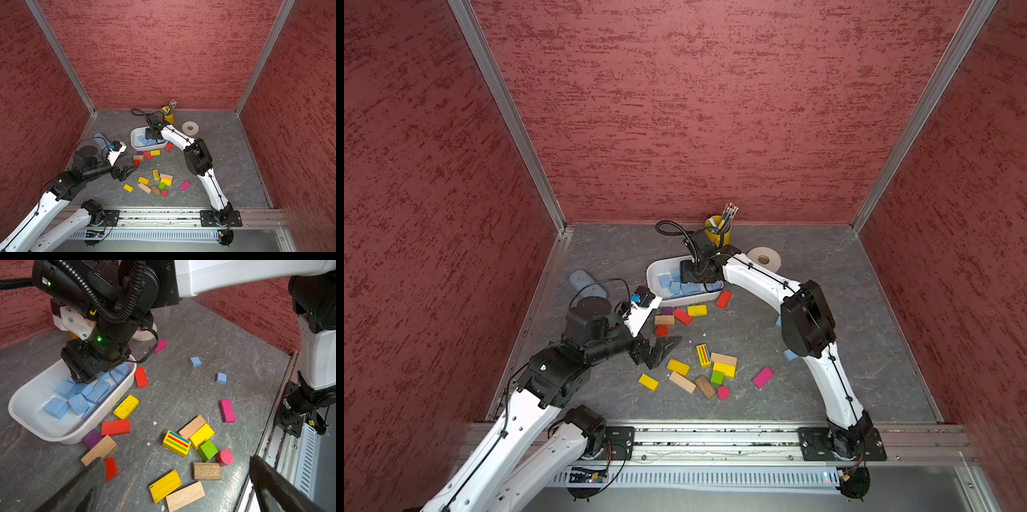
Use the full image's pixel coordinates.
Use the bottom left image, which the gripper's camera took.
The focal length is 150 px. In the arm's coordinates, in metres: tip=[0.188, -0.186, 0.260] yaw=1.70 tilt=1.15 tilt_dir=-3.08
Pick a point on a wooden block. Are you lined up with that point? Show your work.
Wooden block: pixel (100, 449)
Spot straight below the gripper: (158, 492)
Gap right in the image ~ -0.122 m
Gap up in the image ~ 0.062 m
Image right, in the arm's axes = (cos(yaw), sin(yaw)) = (cos(1.70), sin(1.70)) = (-0.129, 0.992)
Image up, in the arm's axes = (-sin(yaw), cos(yaw)) = (-0.992, -0.129)
Move = gap right * image right + gap up * image up = -0.122 * (-0.129, 0.992) + 0.062 * (-0.992, -0.129) = (-0.046, -0.129) m
Target = tip + move = (0.188, -0.186) + (-0.046, -0.129) = (0.142, -0.315) m
Length of the move = sqrt((-0.046)**2 + (-0.129)**2) = 0.137 m
Lined up (within 0.02 m)? 0.137 >= 0.02, so no
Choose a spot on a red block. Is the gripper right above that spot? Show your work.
Red block: pixel (110, 468)
Spot straight below the gripper: (158, 492)
Gap right in the image ~ -0.095 m
Gap up in the image ~ 0.032 m
Image right, in the arm's axes = (cos(yaw), sin(yaw)) = (cos(1.70), sin(1.70)) = (-0.129, 0.992)
Image up, in the arm's axes = (-sin(yaw), cos(yaw)) = (-0.992, -0.129)
Move = gap right * image right + gap up * image up = -0.095 * (-0.129, 0.992) + 0.032 * (-0.992, -0.129) = (-0.019, -0.098) m
Target = tip + move = (0.188, -0.186) + (-0.019, -0.098) = (0.169, -0.284) m
Length of the move = sqrt((-0.019)**2 + (-0.098)**2) = 0.100 m
Lined up (within 0.02 m)? 0.100 >= 0.02, so no
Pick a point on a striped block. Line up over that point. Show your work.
Striped block: pixel (175, 443)
Spot straight below the gripper: (158, 492)
Gap right in the image ~ 0.031 m
Gap up in the image ~ 0.080 m
Image right, in the arm's axes = (cos(yaw), sin(yaw)) = (cos(1.70), sin(1.70)) = (-0.129, 0.992)
Image up, in the arm's axes = (-sin(yaw), cos(yaw)) = (-0.992, -0.129)
Move = gap right * image right + gap up * image up = 0.031 * (-0.129, 0.992) + 0.080 * (-0.992, -0.129) = (-0.083, 0.020) m
Target = tip + move = (0.188, -0.186) + (-0.083, 0.020) = (0.105, -0.166) m
Length of the move = sqrt((-0.083)**2 + 0.020**2) = 0.085 m
Lined up before the move (within 0.02 m)? 0.085 >= 0.02, so no
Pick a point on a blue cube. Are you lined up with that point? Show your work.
Blue cube: pixel (195, 361)
Spot straight below the gripper: (158, 492)
Gap right in the image ~ 0.098 m
Gap up in the image ~ 0.337 m
Image right, in the arm's axes = (cos(yaw), sin(yaw)) = (cos(1.70), sin(1.70)) = (-0.129, 0.992)
Image up, in the arm's axes = (-sin(yaw), cos(yaw)) = (-0.992, -0.129)
Move = gap right * image right + gap up * image up = 0.098 * (-0.129, 0.992) + 0.337 * (-0.992, -0.129) = (-0.347, 0.054) m
Target = tip + move = (0.188, -0.186) + (-0.347, 0.054) = (-0.159, -0.132) m
Length of the move = sqrt((-0.347)**2 + 0.054**2) = 0.351 m
Lined up (within 0.02 m)? 0.351 >= 0.02, so no
